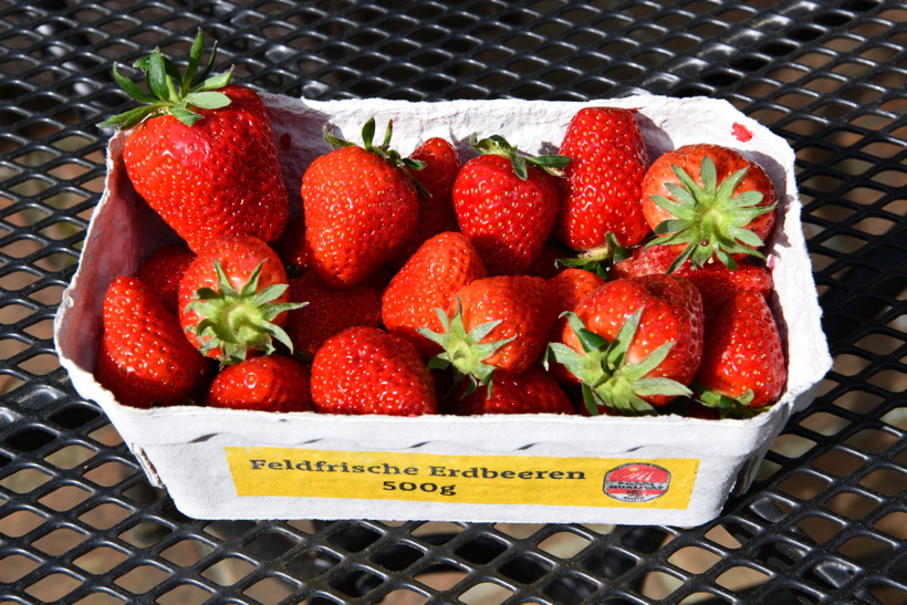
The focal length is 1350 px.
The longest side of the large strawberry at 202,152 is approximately 2.3 inches.
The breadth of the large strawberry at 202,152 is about 1.6 inches.
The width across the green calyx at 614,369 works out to 1.4 inches.
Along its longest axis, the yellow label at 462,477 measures 4.6 inches.
